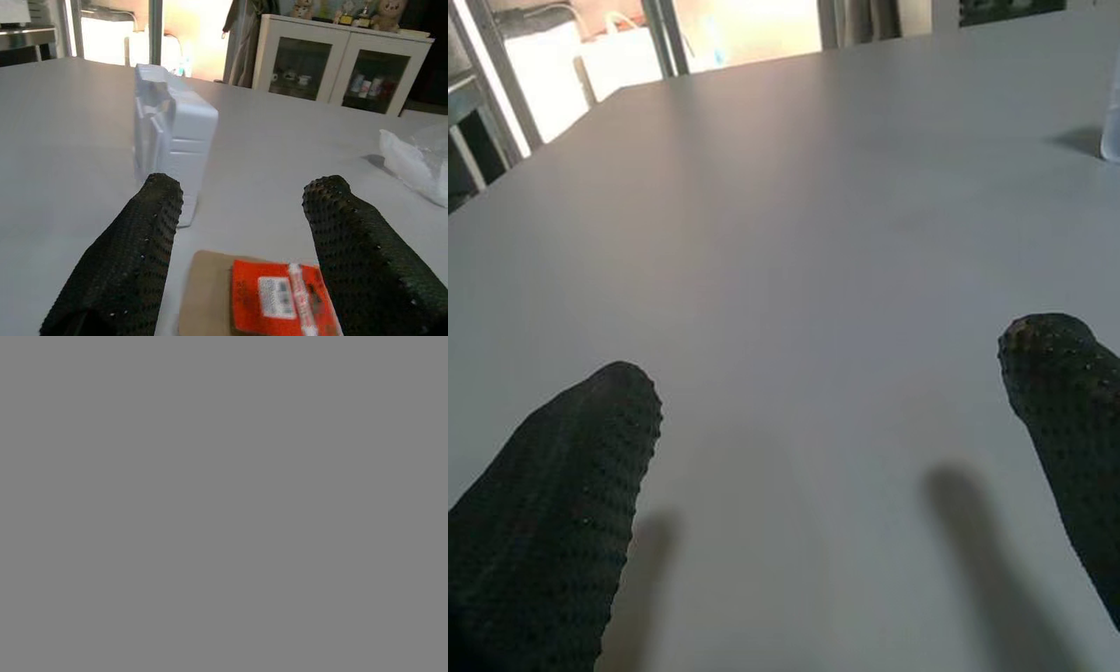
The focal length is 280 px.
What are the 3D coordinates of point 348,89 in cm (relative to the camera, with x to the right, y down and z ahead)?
(59.2, -34.8, 131.3)

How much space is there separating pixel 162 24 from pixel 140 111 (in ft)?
5.033

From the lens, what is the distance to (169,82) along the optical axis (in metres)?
0.217

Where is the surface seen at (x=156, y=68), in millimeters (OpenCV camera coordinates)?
(-64, -95, 280)

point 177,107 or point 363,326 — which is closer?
point 363,326

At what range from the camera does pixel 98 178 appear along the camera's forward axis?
0.903 feet

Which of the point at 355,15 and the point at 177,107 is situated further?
the point at 355,15

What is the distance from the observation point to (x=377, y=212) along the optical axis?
0.249ft

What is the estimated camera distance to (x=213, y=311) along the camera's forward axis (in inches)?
6.62

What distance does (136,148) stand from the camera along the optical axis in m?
0.301

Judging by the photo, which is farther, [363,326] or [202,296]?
[202,296]

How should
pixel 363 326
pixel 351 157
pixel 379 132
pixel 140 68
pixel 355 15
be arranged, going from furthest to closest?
pixel 355 15 > pixel 379 132 > pixel 351 157 > pixel 140 68 > pixel 363 326

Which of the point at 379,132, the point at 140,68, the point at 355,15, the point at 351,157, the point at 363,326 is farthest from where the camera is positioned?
the point at 355,15

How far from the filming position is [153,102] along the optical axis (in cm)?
24.2

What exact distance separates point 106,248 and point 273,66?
130.9 cm

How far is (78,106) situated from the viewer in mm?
444

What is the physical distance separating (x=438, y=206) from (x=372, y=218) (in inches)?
12.78

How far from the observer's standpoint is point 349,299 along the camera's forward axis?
73mm

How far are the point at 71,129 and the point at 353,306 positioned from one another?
0.382 meters

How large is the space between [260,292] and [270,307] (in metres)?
0.011

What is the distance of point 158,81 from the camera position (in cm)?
23.5

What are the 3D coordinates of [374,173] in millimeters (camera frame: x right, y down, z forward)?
(204, 12, 373)

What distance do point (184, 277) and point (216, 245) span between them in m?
0.039
